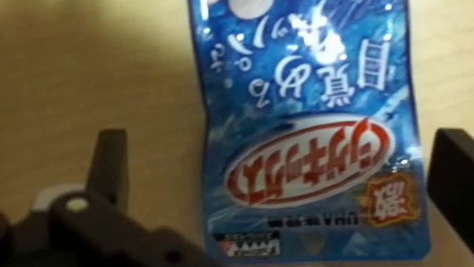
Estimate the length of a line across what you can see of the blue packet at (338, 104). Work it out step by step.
True size: about 7.8 cm
Endpoints: (206, 115), (412, 98)
Size in the image = sqrt((412 - 206)^2 + (115 - 98)^2) = 207 px
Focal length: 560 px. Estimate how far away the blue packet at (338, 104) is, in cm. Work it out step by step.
Distance from the camera = focal length * true size / size in the image = 560 * 7.8 / 207 = 21.1 cm
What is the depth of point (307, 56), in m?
0.21
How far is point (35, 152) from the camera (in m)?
0.24
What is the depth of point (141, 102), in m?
0.23
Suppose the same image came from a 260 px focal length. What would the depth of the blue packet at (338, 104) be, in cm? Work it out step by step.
Distance from the camera = focal length * true size / size in the image = 260 * 7.8 / 207 = 9.8 cm
